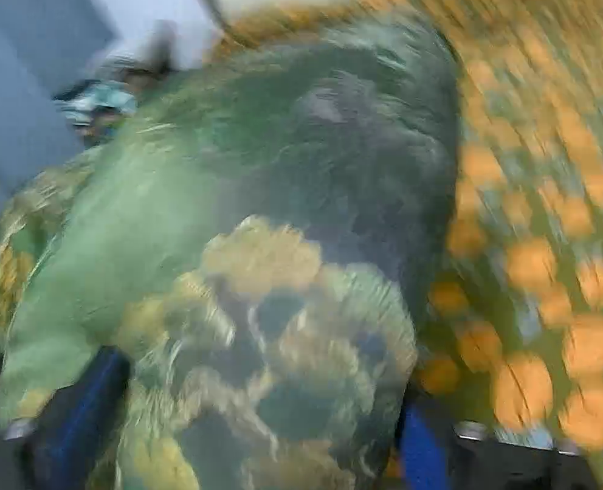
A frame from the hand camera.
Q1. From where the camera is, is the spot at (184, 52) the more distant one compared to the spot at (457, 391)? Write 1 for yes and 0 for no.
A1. 1

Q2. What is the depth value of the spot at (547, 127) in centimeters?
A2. Around 37 centimetres.

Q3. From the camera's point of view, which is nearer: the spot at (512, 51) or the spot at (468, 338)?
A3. The spot at (468, 338).

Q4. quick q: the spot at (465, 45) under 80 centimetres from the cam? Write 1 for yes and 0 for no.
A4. 1

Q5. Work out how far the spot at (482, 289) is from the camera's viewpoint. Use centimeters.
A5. Around 28 centimetres.

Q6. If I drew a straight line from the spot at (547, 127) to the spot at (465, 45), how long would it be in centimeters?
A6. Around 34 centimetres.

